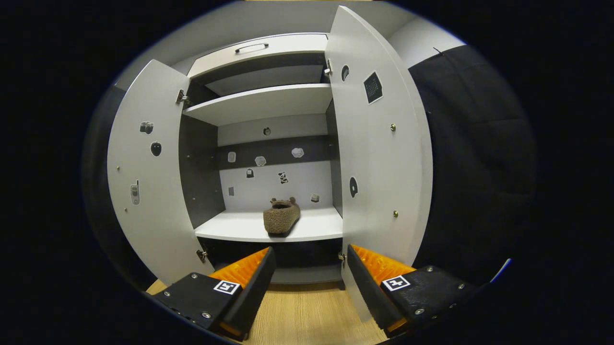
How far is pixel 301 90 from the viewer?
38.5 cm

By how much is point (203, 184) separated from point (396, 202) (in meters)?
0.616

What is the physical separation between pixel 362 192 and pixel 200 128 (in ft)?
2.035

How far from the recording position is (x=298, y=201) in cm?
68.7

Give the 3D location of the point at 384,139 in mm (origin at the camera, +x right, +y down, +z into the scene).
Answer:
(88, -48, 156)

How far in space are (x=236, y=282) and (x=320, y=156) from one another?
0.634 metres

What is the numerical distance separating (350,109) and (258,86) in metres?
0.560

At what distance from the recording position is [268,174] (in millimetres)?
670

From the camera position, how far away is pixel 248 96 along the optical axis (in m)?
0.375

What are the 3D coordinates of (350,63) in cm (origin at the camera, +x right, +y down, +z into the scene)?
(7.3, -21.8, 18.8)

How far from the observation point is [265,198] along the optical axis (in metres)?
0.679

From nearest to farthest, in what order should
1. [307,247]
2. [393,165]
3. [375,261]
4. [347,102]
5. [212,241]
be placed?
[375,261] < [393,165] < [347,102] < [212,241] < [307,247]

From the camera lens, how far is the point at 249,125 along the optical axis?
2.115 feet

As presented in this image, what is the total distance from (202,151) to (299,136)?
0.423 metres

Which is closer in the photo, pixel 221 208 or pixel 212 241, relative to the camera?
pixel 212 241

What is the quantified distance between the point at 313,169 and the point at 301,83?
18.49 inches

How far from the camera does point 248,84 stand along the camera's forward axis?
52.3cm

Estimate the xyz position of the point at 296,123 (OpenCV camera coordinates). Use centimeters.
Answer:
(-5.3, -27.0, 65.3)

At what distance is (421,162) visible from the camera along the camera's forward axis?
0.101 meters

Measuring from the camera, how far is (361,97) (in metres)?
0.188

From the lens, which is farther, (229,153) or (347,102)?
(229,153)

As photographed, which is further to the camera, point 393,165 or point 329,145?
point 329,145

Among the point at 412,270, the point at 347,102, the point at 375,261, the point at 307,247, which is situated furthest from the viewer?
the point at 307,247
